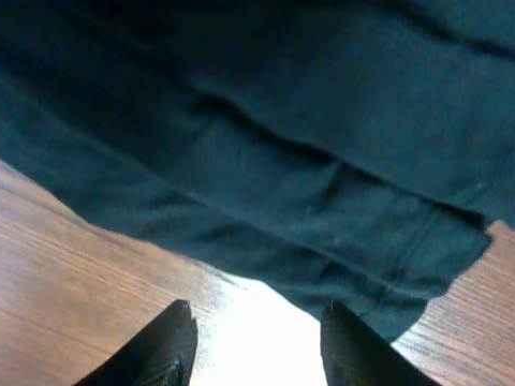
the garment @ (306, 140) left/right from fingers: Right: 2 centimetres
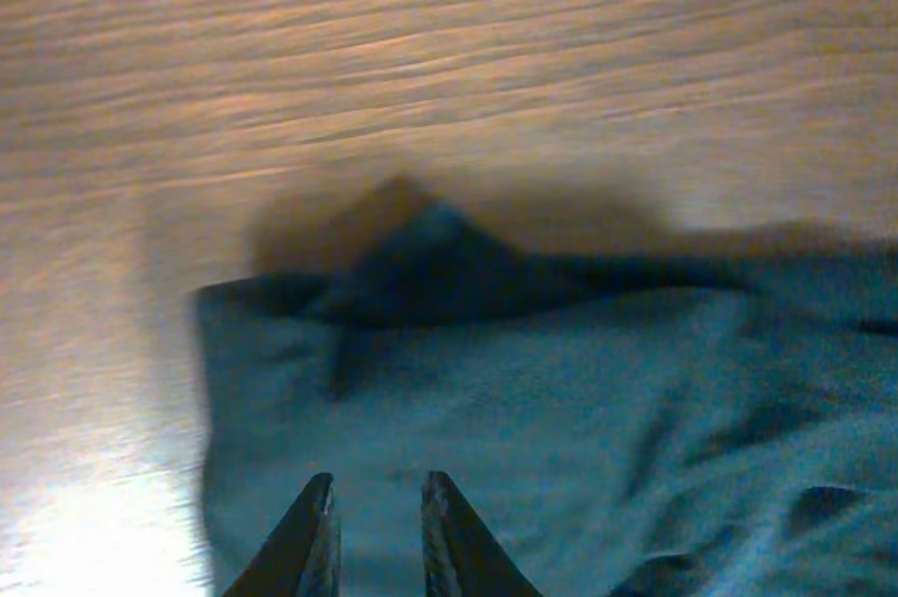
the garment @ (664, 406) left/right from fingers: Right: 7 centimetres
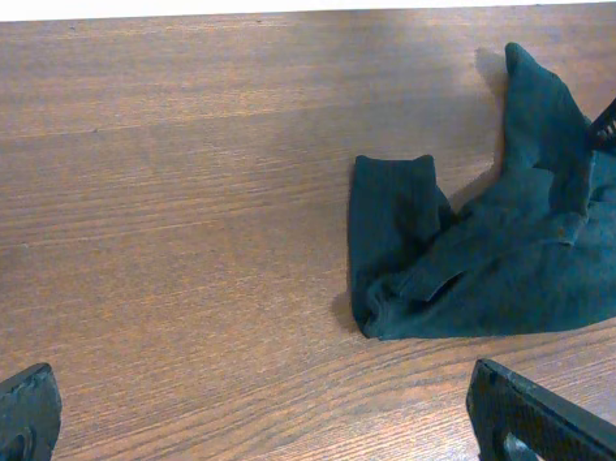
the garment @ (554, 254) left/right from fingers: Right: 24 centimetres
